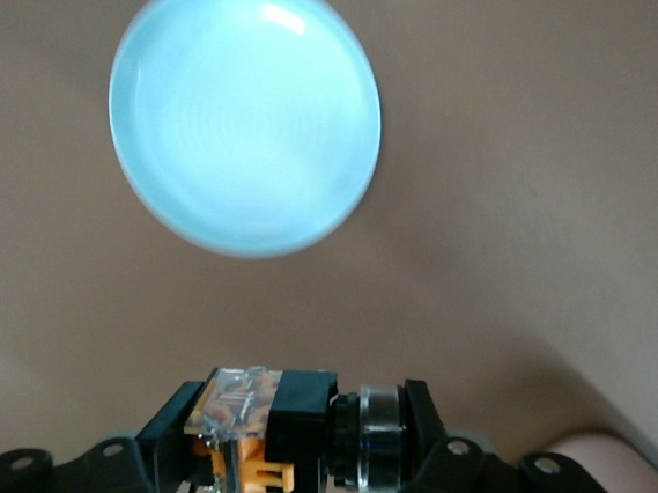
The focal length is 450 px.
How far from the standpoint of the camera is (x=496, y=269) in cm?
36.5

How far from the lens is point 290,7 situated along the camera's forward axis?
28.6 cm

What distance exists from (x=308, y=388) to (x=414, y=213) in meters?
0.230

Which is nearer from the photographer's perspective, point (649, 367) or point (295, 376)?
point (295, 376)

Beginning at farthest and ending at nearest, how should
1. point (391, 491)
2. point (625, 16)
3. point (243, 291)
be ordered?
point (243, 291) > point (625, 16) > point (391, 491)

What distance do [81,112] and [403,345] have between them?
31.6 cm

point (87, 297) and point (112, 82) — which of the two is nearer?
point (112, 82)

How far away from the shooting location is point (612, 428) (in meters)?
0.427

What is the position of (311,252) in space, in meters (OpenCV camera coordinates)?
(-0.014, 0.005, 0.363)

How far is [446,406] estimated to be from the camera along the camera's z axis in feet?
1.389

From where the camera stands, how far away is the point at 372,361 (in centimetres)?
40.5

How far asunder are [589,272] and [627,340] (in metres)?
0.083

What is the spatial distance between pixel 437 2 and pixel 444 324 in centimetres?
24.8

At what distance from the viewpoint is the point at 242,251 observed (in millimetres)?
348

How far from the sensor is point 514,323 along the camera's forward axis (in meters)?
0.385

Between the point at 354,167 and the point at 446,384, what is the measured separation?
0.224m

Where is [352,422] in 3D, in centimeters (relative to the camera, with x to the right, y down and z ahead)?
(0.7, 5.2, 13.2)

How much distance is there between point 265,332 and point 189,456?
260 millimetres

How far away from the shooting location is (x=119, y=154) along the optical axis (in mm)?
315

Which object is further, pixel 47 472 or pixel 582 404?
pixel 582 404

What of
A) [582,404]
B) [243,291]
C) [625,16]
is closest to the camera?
[625,16]

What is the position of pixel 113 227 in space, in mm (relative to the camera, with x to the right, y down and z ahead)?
(-172, -15, 358)

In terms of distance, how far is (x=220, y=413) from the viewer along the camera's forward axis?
0.433 ft
